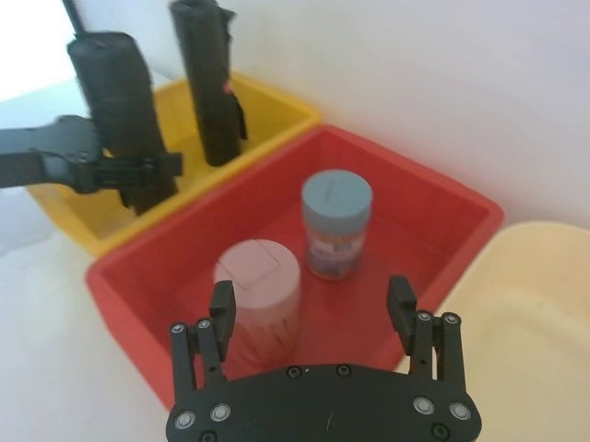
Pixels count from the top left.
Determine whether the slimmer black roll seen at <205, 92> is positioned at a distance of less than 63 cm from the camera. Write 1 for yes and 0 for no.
1
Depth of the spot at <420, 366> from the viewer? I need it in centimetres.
12.9 cm
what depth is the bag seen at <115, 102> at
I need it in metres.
0.253 m
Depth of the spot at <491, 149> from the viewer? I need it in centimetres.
28.8 cm
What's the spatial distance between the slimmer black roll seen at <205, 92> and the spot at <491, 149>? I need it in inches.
10.0 in
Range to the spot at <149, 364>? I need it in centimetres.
18.5 cm
